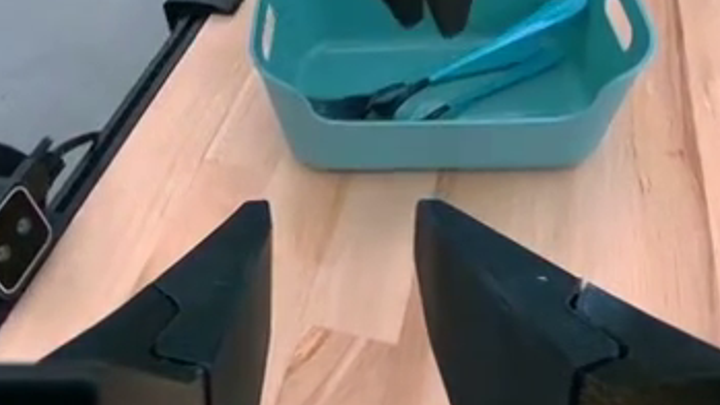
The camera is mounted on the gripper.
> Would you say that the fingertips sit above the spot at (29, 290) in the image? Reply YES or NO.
YES.
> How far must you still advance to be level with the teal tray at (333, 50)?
354 millimetres forward.
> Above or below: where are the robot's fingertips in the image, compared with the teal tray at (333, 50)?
Below.
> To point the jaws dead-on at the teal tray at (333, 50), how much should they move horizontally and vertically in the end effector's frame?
19 millimetres right / 70 millimetres down.
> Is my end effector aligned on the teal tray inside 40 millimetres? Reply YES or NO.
NO
